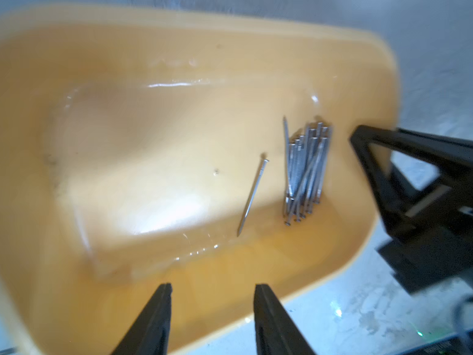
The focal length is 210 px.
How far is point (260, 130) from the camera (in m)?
0.187
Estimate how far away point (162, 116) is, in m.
0.162
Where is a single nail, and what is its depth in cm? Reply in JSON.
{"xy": [252, 197], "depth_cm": 20.4}
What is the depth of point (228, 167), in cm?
18.9
